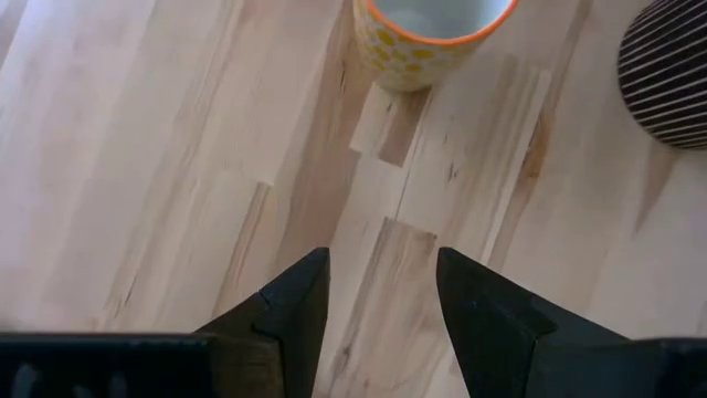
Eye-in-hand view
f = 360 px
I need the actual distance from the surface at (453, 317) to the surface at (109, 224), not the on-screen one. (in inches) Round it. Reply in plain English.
It's about 11 inches.
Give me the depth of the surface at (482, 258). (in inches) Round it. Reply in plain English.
Depth: 11 inches.
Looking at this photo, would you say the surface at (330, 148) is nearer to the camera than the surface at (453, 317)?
No
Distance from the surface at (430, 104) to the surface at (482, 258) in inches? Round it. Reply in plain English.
Close to 5 inches.
